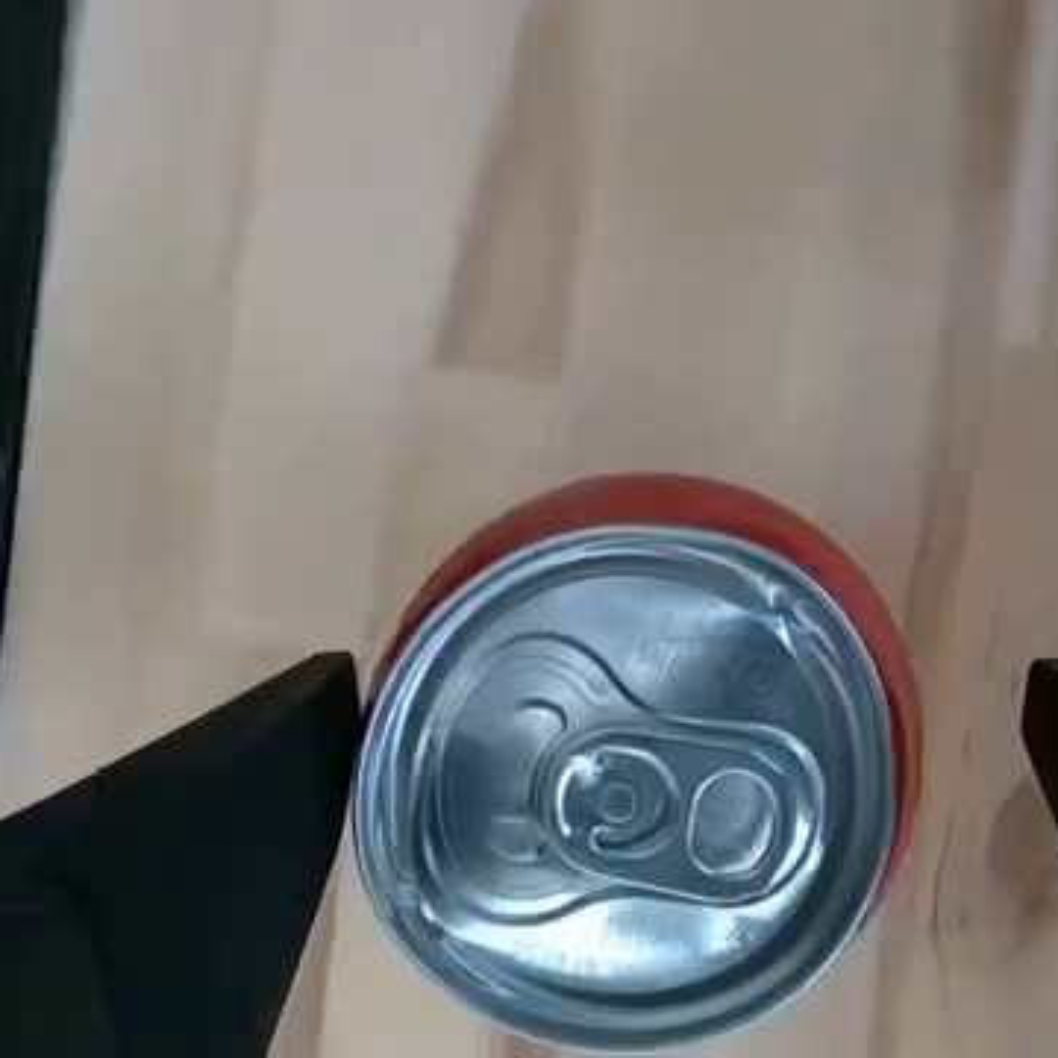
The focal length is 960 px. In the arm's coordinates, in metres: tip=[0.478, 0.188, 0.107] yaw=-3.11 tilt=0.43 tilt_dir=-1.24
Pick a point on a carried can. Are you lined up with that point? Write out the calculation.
Carried can: at (639, 783)
Spot straight below the gripper: (716, 691)
Gap right in the image: about -0.008 m
Gap up in the image: about -0.009 m
Image right, in the arm's axes = (cos(yaw), sin(yaw)) = (cos(-3.11), sin(-3.11)) = (-1.000, -0.032)
Image up, in the arm's axes = (-sin(yaw), cos(yaw)) = (0.032, -1.000)
Move = gap right * image right + gap up * image up = -0.008 * (-1.000, -0.032) + (-0.009) * (0.032, -1.000) = (0.008, 0.009) m
Goal = tip + move = (0.478, 0.188) + (0.008, 0.009) = (0.486, 0.197) m
Length of the move = sqrt(0.008^2 + 0.009^2) = 0.012 m
Lined up (within 0.02 m)? 0.012 < 0.02, so yes
